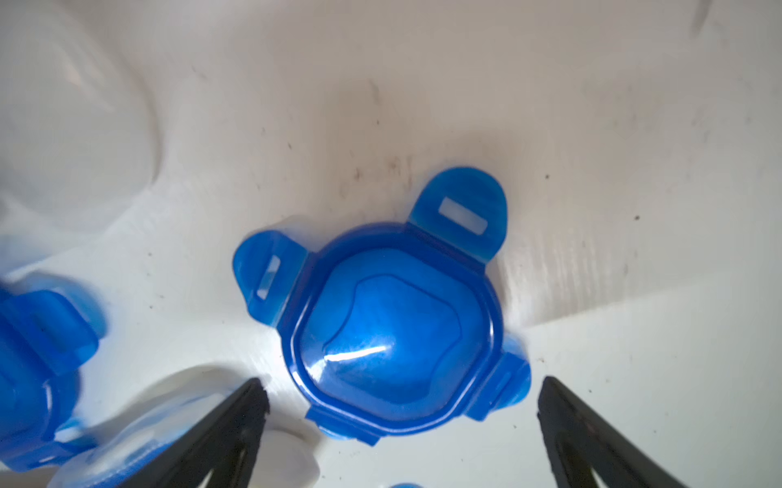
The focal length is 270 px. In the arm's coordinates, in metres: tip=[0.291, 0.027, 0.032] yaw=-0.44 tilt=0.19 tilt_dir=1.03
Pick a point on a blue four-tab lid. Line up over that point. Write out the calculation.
Blue four-tab lid: pixel (398, 330)
Where the gripper would land: (398, 362)
Gap right in the picture ≈ 0.000 m
Gap up in the picture ≈ 0.013 m
Picture right, in the arm's axes = (cos(yaw), sin(yaw)) = (cos(-0.44), sin(-0.44)) = (0.905, -0.426)
Picture up, in the arm's axes = (-sin(yaw), cos(yaw)) = (0.426, 0.905)
Move = gap right × picture right + gap up × picture up = 0.000 × (0.905, -0.426) + 0.013 × (0.426, 0.905) = (0.006, 0.012) m
New position = tip + move = (0.291, 0.027) + (0.006, 0.012) = (0.297, 0.039) m
Length of the move = √(0.006² + 0.012²) = 0.013 m
Already lined up (within 0.02 m)? 0.013 < 0.02, so yes
